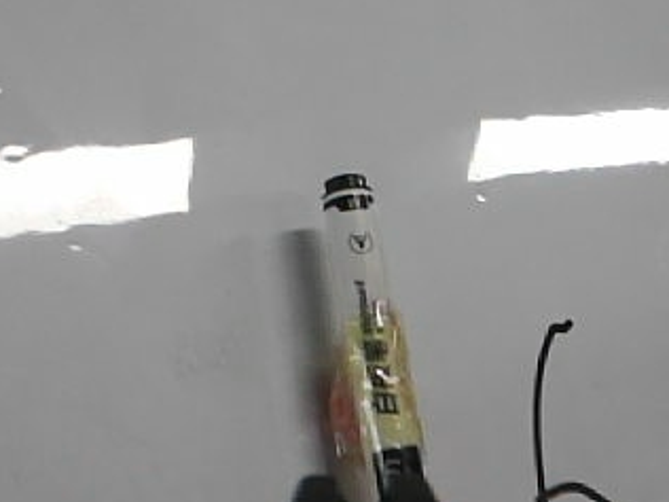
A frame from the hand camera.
Would you say the surface at (229, 467) sits under 10 cm away from the camera?
=> no
Camera distance of the surface at (468, 81)? Tell me briefly.
=> 38.0 cm from the camera.
Please verify whether the lens is less than 10 cm from the surface at (500, 460).
=> no
Compare the depth of the surface at (462, 100) and the surface at (111, 356). Which is farther? Tell me briefly.
=> The surface at (462, 100), by depth.
